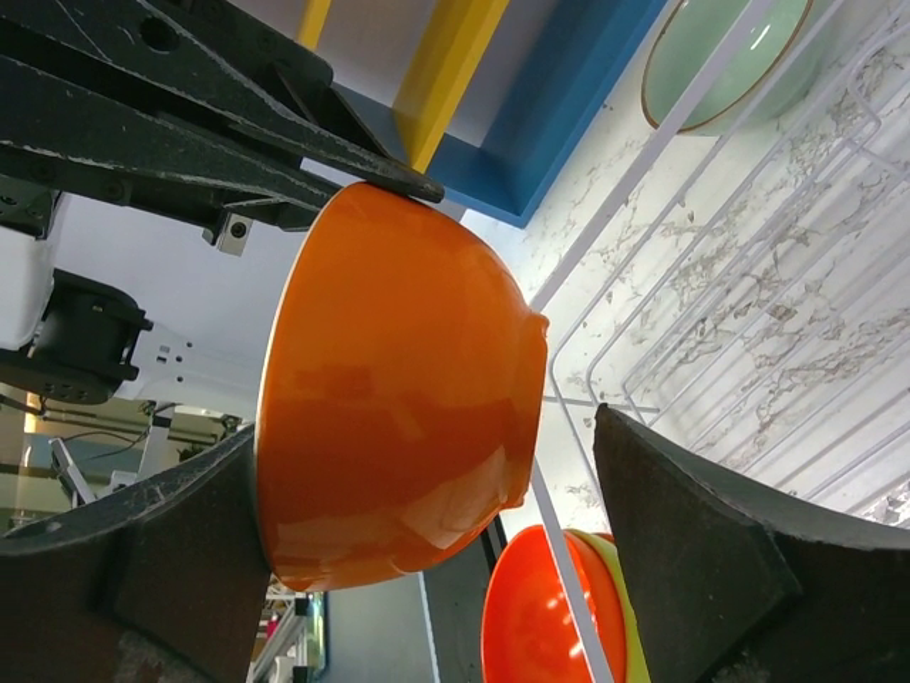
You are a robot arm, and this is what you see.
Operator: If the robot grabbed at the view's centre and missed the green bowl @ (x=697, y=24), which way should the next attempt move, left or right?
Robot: right
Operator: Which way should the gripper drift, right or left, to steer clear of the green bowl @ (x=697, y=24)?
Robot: left
